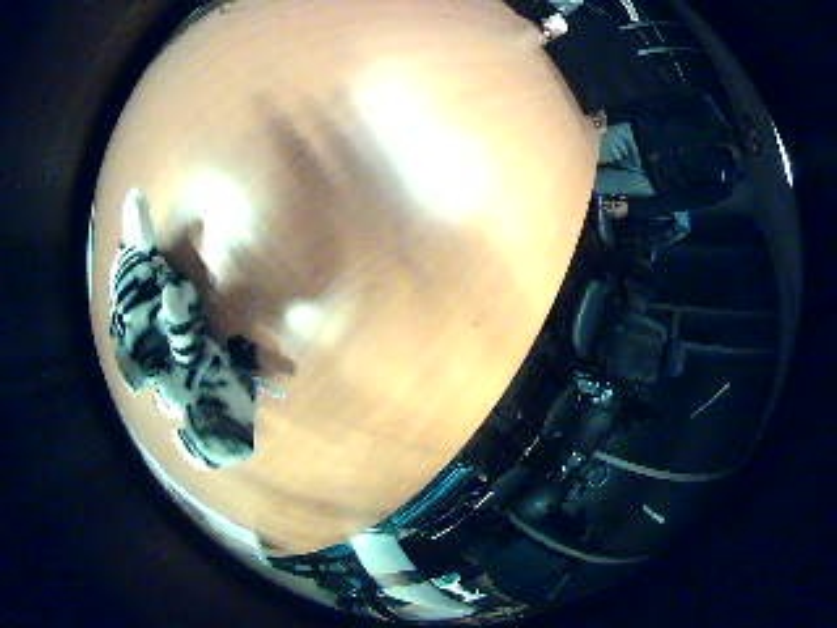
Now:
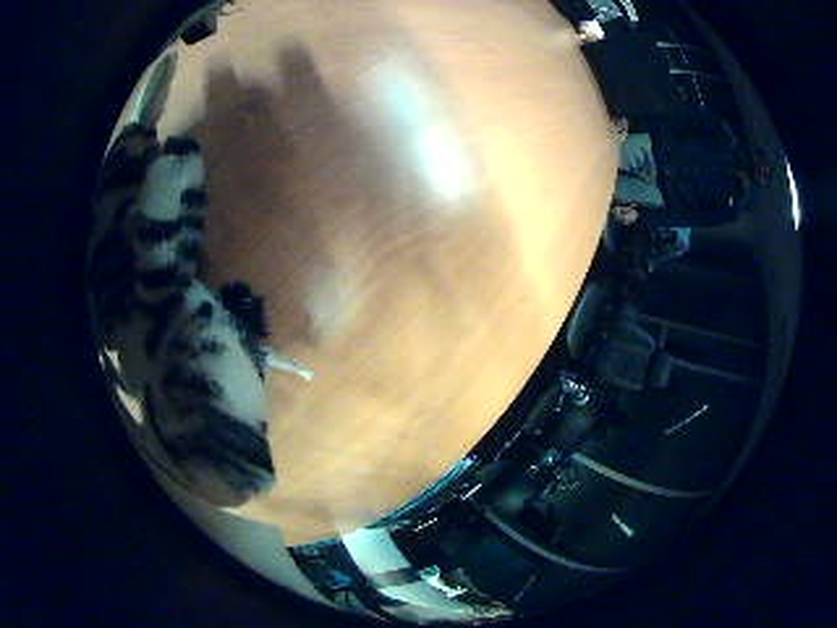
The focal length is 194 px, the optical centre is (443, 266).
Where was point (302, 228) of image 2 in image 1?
[277, 292]
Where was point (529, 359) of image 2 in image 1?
[500, 372]
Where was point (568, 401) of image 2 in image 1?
[586, 400]
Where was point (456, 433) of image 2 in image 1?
[431, 439]
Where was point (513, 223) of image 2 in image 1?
[455, 256]
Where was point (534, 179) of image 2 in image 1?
[477, 208]
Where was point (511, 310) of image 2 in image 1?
[465, 331]
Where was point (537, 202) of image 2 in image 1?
[482, 230]
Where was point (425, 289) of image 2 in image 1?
[373, 324]
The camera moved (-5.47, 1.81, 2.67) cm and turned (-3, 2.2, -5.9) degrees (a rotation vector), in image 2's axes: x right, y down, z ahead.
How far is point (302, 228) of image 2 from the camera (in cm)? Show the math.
Same point in image 1: (277, 292)
Lens distortion: too large to triangulate
Depth ≈ 7.8 cm
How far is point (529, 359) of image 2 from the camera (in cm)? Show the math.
Same point in image 1: (500, 372)
Lens distortion: too large to triangulate
Depth ≈ 21.4 cm
